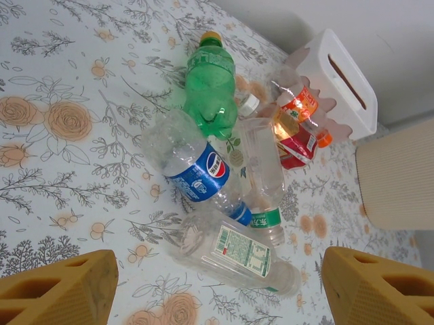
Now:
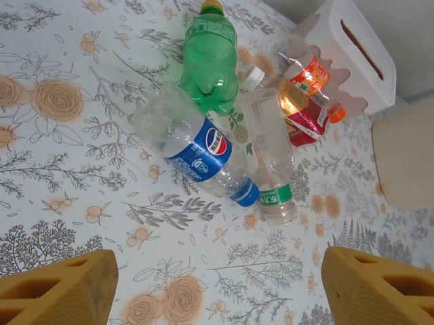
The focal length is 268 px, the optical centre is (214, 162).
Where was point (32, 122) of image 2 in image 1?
[44, 142]
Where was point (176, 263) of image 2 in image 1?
[173, 279]
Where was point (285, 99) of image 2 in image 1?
[277, 125]
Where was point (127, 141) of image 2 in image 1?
[131, 161]
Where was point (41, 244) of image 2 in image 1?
[47, 259]
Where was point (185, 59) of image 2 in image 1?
[188, 87]
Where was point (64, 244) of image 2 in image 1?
hidden
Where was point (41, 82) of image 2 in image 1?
[54, 104]
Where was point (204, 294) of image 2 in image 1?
[199, 311]
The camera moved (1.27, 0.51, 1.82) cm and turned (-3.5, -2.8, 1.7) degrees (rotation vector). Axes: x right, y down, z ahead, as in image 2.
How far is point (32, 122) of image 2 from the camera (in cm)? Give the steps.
Match in image 1: (44, 142)
Lens distortion: small
Without the rotation = (44, 142) rotated by (3.5, 2.8, -1.7) degrees = (60, 131)
Parallax in x = 60 - 32 = 28 px
Pixels from centre = 60 - 214 = -154 px
Depth = (focal length * move right - pixels from centre * move ahead) / parallax = (268 * 1.27 - (-154) * 1.82) / 28 = (340.36 - (-280.28)) / 28 = 620.64 / 28 = 22.2 cm
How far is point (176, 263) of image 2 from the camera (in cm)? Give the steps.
Match in image 1: (173, 279)
Lens distortion: small
Without the rotation = (173, 279) rotated by (3.5, 2.8, -1.7) degrees = (190, 260)
Parallax in x = 190 - 176 = 14 px
Pixels from centre = 190 - 214 = -24 px
Depth = (focal length * move right - pixels from centre * move ahead) / parallax = (268 * 1.27 - (-24) * 1.82) / 14 = (340.36 - (-43.68)) / 14 = 384.04 / 14 = 27.4 cm
